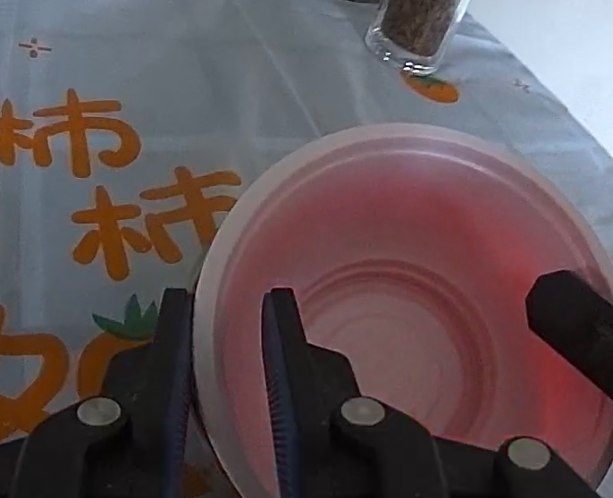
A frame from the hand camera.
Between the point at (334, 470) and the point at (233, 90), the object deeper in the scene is the point at (233, 90).
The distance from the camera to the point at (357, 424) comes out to 81 mm.
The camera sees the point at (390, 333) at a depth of 170 mm.
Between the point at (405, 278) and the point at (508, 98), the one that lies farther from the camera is the point at (508, 98).
